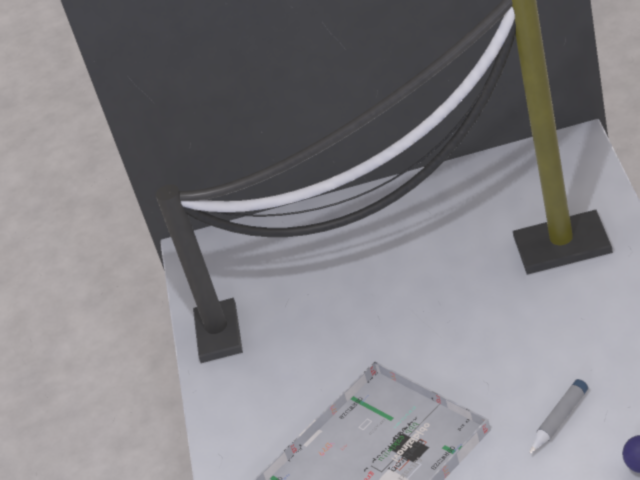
1. Report the depth value at the spot at (342, 445).
A: 1.2 m
B: 3.1 m
C: 5.0 m
D: 2.0 m
D
2. Tell me the distance from the camera to the marker at pixel (559, 413).
A: 0.6 m
B: 1.1 m
C: 3.4 m
D: 1.9 m
D
3. Give me the depth of the spot at (562, 127).
A: 5.0 m
B: 2.3 m
B
